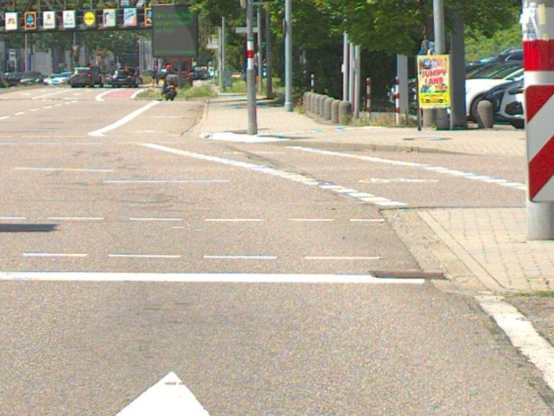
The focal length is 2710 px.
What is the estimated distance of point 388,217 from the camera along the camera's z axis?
78.6 feet

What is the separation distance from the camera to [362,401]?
12.0 metres

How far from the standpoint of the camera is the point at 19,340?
14389mm

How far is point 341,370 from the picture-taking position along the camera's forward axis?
13085mm

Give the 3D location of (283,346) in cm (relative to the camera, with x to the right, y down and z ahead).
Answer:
(3, 72, 1407)

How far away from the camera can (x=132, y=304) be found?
53.6ft

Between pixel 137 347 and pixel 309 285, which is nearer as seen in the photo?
pixel 137 347

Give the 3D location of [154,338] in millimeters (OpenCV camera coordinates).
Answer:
(-651, 687, 14433)

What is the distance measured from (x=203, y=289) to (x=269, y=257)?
2.29 m

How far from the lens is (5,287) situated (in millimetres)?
17366

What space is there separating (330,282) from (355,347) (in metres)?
3.88

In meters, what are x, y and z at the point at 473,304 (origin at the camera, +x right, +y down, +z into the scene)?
(1.19, 0.58, 16.44)

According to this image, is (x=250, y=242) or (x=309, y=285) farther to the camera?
(x=250, y=242)

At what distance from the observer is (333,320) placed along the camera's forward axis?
1539 cm

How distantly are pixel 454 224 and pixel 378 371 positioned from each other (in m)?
10.3

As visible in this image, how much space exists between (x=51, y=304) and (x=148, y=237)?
541 centimetres

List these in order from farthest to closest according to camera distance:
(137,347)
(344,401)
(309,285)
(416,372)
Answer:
(309,285)
(137,347)
(416,372)
(344,401)

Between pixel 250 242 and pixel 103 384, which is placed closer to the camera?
pixel 103 384

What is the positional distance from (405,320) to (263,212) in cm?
924

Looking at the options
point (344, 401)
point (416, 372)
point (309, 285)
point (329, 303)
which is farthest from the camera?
point (309, 285)

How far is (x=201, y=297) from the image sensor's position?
16744mm

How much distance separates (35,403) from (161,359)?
6.19 feet

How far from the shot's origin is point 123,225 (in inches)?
897
